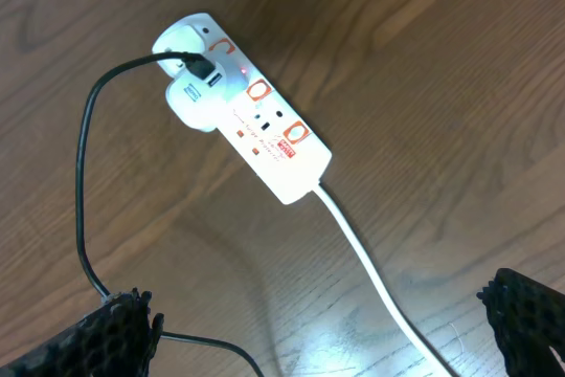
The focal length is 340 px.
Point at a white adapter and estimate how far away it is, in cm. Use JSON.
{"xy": [231, 103], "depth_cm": 30.6}
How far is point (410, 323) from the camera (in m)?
0.328
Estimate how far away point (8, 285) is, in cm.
36.5
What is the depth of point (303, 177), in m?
0.311
